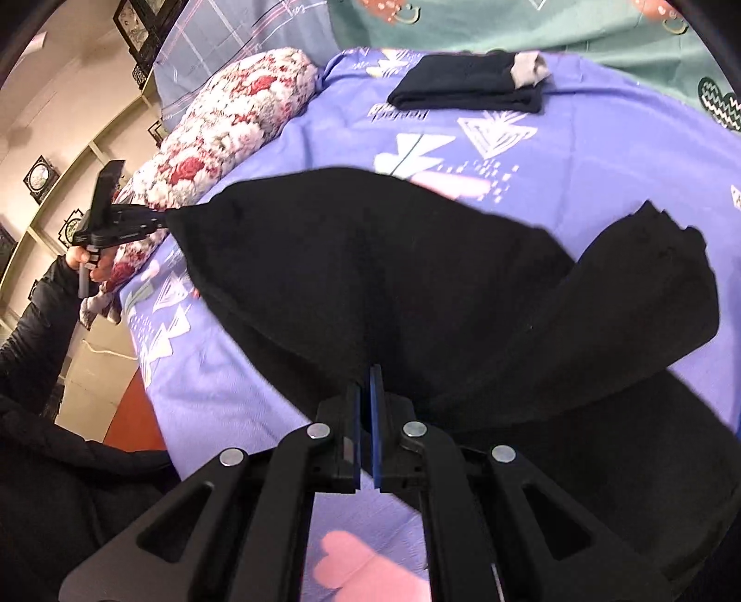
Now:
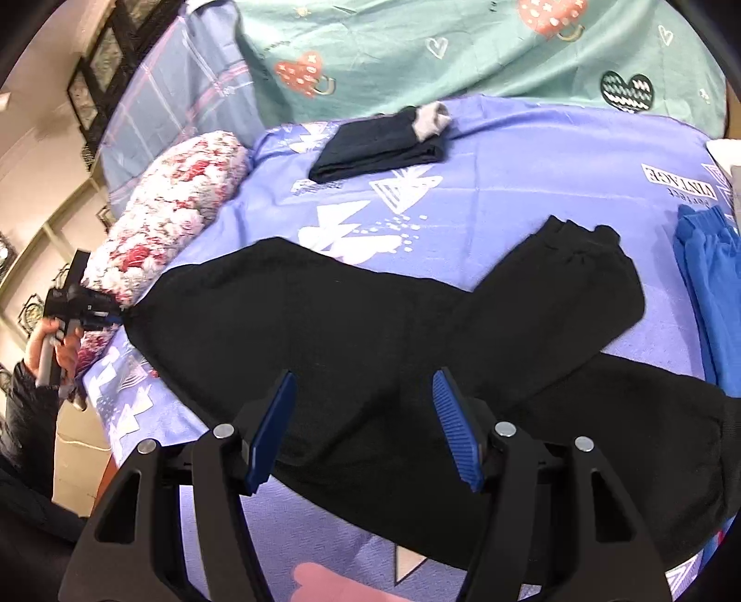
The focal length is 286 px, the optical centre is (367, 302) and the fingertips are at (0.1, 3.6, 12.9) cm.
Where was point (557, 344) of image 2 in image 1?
[636, 346]
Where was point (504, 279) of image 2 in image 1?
[599, 259]
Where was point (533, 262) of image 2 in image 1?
[627, 247]
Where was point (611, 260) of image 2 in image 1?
[697, 269]
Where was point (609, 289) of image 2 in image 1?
[688, 304]
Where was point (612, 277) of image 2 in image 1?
[694, 289]
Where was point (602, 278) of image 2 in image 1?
[685, 288]
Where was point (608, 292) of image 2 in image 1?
[687, 306]
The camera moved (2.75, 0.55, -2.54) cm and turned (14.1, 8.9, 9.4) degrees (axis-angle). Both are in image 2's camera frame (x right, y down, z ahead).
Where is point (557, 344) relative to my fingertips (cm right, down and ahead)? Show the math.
In image 1: (636, 346)
Lens distortion: too large to triangulate
Depth by eye ≈ 16.2 cm
Right of the camera ≈ 13.0 cm
Down from the camera ≈ 2.8 cm
Offset = (right, down, depth) − fingertips = (13.0, 2.8, 16.2) − (0.1, 3.6, 12.9) = (12.9, -0.8, 3.3) cm
Would closing now pinch that exact spot? no
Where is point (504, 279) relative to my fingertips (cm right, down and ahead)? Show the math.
In image 1: (599, 259)
Lens distortion: too large to triangulate
Depth by eye ≈ 21.3 cm
Right of the camera ≈ 11.2 cm
Down from the camera ≈ -1.9 cm
Offset = (right, down, depth) − fingertips = (11.2, -1.9, 21.3) − (0.1, 3.6, 12.9) = (11.1, -5.5, 8.4) cm
Would closing now pinch that exact spot? no
